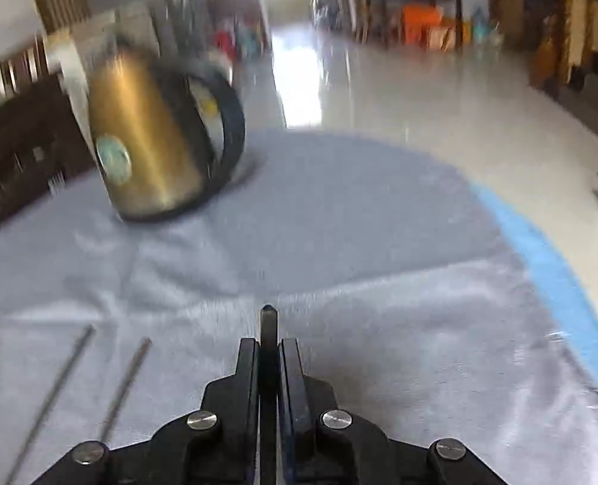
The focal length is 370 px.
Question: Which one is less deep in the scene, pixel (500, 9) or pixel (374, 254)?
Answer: pixel (374, 254)

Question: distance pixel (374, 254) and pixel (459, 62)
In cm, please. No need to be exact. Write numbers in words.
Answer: three hundred twenty-six centimetres

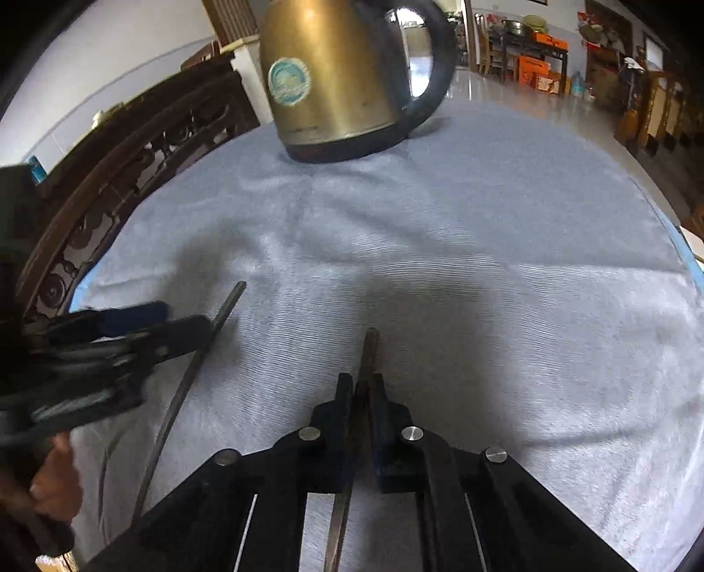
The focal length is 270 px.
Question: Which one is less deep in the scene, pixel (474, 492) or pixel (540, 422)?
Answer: pixel (474, 492)

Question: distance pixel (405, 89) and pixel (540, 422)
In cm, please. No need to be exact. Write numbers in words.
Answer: twenty-nine centimetres

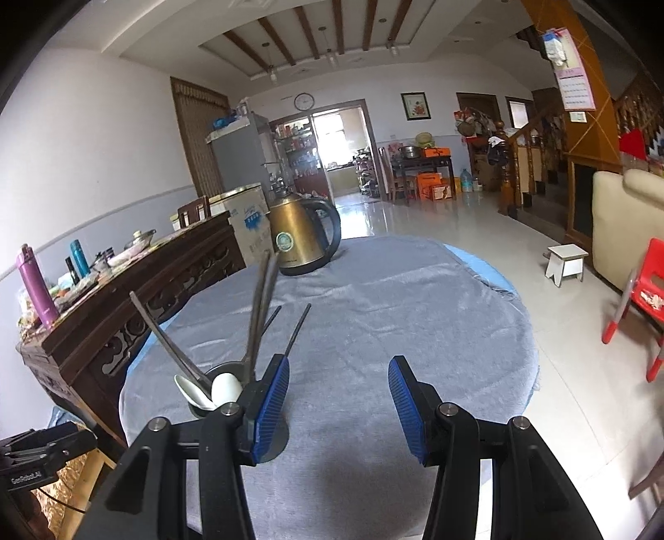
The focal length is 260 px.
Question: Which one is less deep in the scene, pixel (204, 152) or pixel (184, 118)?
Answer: pixel (184, 118)

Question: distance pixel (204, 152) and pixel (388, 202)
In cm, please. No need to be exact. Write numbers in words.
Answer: two hundred ninety-one centimetres

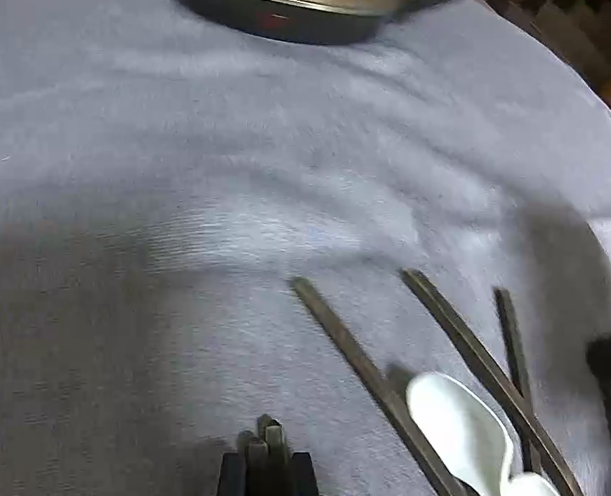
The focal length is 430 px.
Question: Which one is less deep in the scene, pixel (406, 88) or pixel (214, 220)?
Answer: pixel (214, 220)

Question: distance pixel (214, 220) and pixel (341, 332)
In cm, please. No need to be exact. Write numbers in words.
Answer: six centimetres

